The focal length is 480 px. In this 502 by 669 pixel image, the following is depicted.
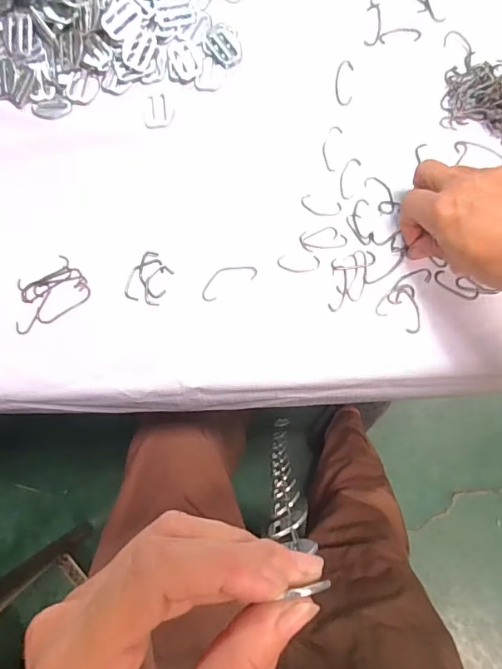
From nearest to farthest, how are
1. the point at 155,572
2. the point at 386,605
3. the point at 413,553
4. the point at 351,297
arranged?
the point at 155,572, the point at 351,297, the point at 386,605, the point at 413,553

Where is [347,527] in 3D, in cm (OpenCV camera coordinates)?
(13.4, 26.7, 67.1)

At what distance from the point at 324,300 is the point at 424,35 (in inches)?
9.10

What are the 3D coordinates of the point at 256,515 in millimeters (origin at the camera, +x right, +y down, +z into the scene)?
(11, 381, 1022)

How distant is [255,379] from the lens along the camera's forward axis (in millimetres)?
365

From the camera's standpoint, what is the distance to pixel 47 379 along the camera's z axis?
14.51 inches

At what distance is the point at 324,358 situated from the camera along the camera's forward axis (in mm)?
360

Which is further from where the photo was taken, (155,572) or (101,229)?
(101,229)

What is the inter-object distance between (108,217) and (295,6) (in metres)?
0.235

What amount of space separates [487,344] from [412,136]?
0.560 ft

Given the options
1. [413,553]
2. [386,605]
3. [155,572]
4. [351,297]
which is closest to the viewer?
[155,572]

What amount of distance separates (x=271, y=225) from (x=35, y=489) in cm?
102.6

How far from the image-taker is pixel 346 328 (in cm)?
36.1

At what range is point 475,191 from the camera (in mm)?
292

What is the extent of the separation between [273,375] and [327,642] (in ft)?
0.896

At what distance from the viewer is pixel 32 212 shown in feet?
1.274

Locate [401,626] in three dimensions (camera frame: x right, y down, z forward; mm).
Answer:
(145, 282, 467)

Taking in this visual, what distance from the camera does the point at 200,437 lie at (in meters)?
0.519

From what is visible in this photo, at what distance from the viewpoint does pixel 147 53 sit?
0.397 m

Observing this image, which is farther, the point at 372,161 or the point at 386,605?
the point at 386,605

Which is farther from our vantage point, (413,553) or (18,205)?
(413,553)

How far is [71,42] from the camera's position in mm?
395

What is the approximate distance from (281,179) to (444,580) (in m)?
1.015
